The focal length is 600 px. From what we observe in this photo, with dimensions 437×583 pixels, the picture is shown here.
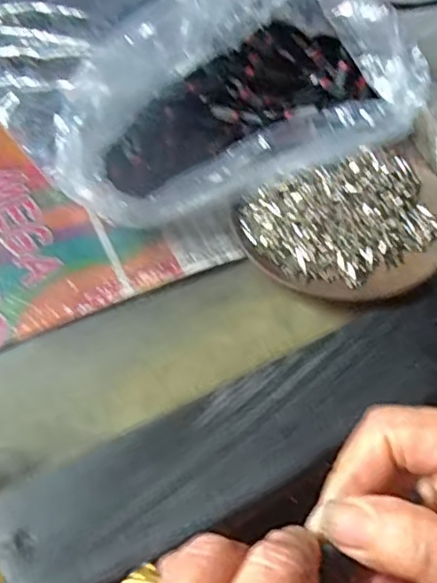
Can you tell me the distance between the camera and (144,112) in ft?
1.13

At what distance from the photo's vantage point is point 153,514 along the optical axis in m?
0.24

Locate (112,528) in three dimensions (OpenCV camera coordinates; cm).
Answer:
(-4.2, 9.2, 23.7)

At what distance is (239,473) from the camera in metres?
0.25

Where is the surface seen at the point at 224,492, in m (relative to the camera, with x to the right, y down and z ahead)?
(0.003, 0.080, 0.242)

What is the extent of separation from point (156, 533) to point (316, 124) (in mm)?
229

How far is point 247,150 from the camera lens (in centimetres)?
32.3

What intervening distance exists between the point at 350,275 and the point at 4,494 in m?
0.18

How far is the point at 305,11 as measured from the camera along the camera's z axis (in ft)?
1.17

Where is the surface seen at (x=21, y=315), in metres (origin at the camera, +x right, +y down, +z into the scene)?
(-0.099, 0.012, 0.301)

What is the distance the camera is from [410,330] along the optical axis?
11.01 inches

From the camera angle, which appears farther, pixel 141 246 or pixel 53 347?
pixel 141 246

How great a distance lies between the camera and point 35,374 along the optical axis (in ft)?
0.93

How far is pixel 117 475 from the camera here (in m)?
0.25

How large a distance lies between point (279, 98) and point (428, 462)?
23.7 cm

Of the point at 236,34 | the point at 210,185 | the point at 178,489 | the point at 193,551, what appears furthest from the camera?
the point at 236,34

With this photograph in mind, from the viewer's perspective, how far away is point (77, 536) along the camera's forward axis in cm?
23.5

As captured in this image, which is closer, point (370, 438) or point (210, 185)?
point (370, 438)

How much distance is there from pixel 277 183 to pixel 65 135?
11.4 cm

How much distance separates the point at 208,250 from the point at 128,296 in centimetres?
4.9

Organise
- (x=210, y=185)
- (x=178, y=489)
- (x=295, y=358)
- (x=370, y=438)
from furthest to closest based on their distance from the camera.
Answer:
(x=210, y=185) → (x=295, y=358) → (x=178, y=489) → (x=370, y=438)

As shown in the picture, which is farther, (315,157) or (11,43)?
(11,43)

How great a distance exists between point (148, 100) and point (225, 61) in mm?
62
